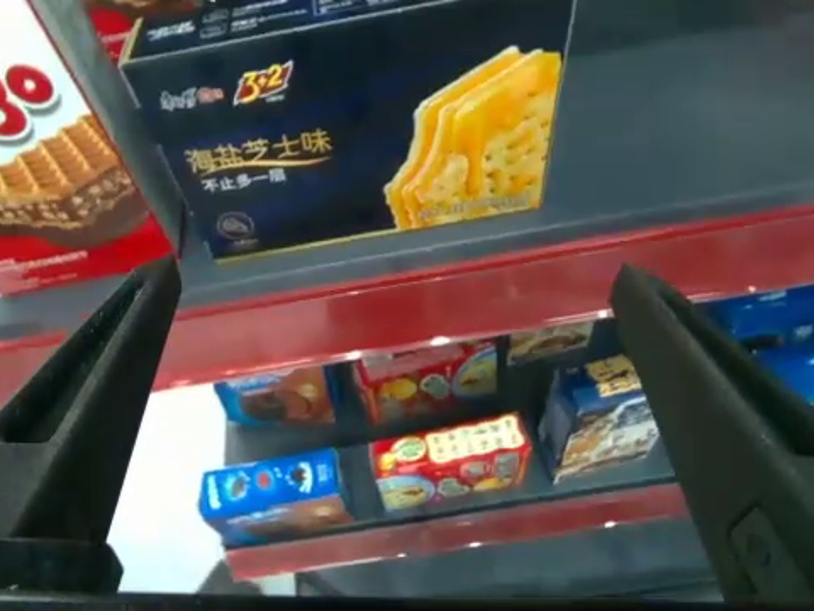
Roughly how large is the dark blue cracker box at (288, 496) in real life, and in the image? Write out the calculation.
True size: about 11.7 cm
Edge pixels: (200, 512), (339, 487)
Size in the image = sqrt((339 - 200)^2 + (512 - 487)^2) = 141 px
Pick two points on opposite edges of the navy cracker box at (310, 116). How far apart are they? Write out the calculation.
True size: about 12.6 cm
Edge pixels: (159, 139), (559, 79)
Size in the image = sqrt((559 - 159)^2 + (139 - 79)^2) = 404 px
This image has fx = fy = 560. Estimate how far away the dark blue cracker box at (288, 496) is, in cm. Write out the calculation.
Depth = focal length * true size / size in the image = 560 * 11.7 / 141 = 46.5 cm
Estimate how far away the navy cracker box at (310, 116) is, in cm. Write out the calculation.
Depth = focal length * true size / size in the image = 560 * 12.6 / 404 = 17.5 cm
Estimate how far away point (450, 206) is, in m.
0.21
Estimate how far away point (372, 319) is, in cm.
21.4
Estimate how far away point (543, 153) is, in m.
0.19
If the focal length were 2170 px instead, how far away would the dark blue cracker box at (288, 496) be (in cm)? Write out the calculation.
Depth = focal length * true size / size in the image = 2170 * 11.7 / 141 = 180.1 cm
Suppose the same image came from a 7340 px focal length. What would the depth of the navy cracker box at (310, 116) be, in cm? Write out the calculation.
Depth = focal length * true size / size in the image = 7340 * 12.6 / 404 = 228.9 cm
